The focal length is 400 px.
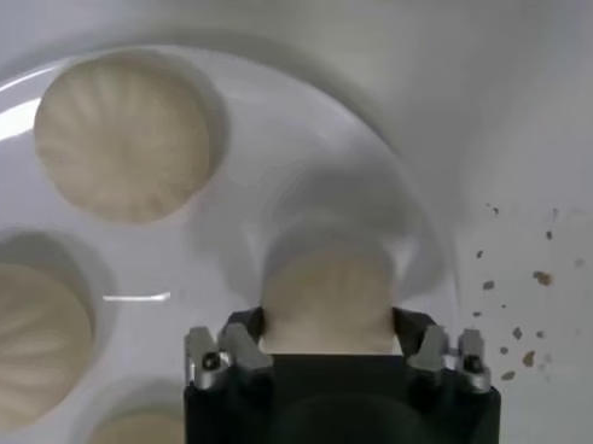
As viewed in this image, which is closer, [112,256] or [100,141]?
[100,141]

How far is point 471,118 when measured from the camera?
253 millimetres

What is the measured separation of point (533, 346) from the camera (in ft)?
0.859

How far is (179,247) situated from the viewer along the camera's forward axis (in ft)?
0.747

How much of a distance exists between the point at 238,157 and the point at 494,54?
0.181 meters

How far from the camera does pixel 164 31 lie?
22.7 centimetres

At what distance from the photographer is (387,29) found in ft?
0.803

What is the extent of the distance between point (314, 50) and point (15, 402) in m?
0.255

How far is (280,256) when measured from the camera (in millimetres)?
235

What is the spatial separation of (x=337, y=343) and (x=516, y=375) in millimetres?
137

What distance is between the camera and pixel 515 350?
0.260 meters

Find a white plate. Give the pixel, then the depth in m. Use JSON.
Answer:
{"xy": [245, 205], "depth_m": 0.231}

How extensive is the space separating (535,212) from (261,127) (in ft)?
0.627

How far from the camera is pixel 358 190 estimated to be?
0.228 metres

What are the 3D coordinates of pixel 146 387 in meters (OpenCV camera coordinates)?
(-0.086, 0.095, 0.228)

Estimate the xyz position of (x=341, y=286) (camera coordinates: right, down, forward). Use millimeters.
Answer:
(26, 37, 227)

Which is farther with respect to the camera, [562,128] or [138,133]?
[562,128]

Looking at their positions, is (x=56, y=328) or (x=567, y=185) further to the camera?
(x=567, y=185)
